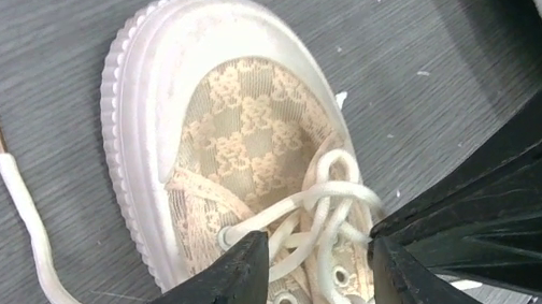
Operator: Report fingertip-to-shoe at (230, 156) range. Roughly is fine.
Robot: 2 inches.
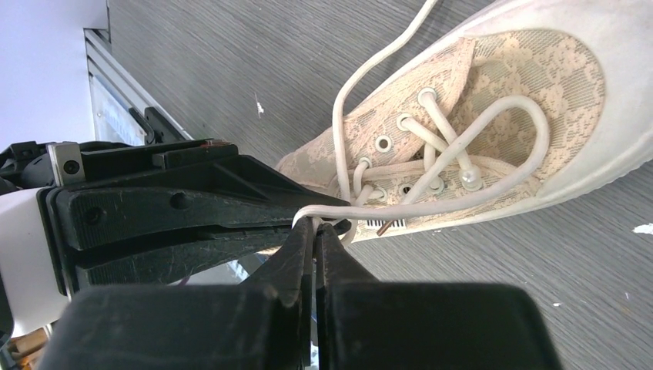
Operator: Report fingertip-to-shoe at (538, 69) range. Roughly is fine.
Robot: 4 inches.
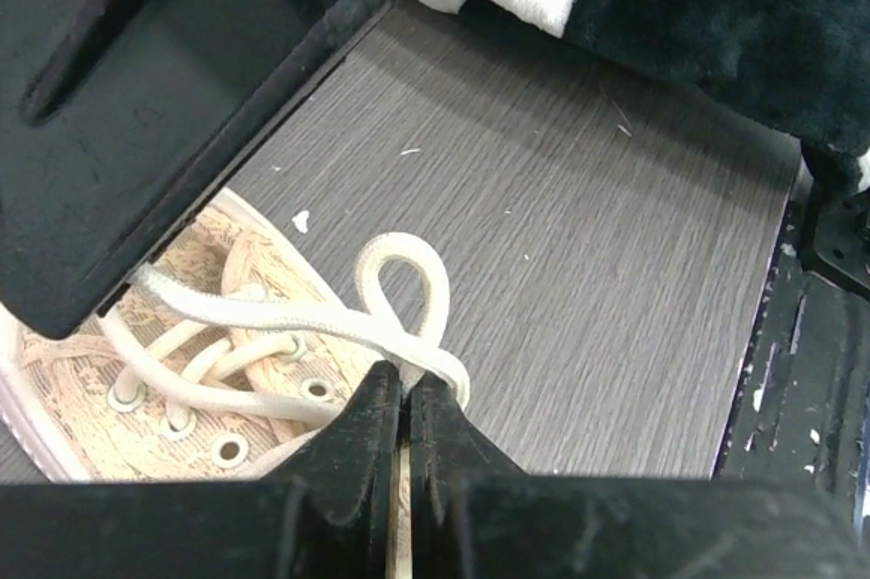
Operator: Report fingertip-to-shoe range. Roughly is fine.
Robot: 2 inches.
